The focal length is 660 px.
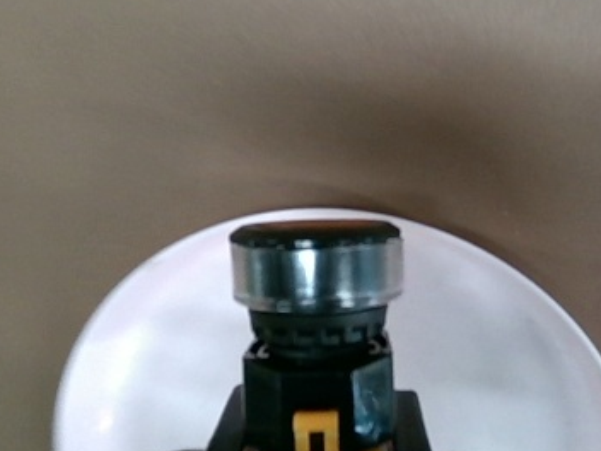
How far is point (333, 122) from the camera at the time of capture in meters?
0.190

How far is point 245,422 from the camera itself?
0.134m

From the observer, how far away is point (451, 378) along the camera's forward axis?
200 mm

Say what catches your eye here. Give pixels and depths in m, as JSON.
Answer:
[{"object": "orange switch", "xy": [318, 446], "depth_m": 0.130}, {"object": "pink plate", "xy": [509, 356], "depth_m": 0.193}]

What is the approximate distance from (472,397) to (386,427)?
0.256ft

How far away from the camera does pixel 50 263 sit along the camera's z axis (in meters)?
0.223

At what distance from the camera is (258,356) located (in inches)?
5.26

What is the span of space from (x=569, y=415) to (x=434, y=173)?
84 mm

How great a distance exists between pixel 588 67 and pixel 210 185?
114 millimetres

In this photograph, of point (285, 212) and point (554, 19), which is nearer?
point (554, 19)

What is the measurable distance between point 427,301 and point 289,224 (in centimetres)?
6.9

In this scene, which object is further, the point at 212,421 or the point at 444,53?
the point at 212,421

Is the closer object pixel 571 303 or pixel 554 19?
pixel 554 19

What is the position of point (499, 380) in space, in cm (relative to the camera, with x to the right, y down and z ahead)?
(6.0, 4.7, 19.6)

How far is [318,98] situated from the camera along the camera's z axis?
189mm

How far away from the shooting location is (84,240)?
0.218 m

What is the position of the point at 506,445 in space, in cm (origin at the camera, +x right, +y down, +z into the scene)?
(6.4, 6.8, 20.3)

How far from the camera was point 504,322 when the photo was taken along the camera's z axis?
7.45 inches
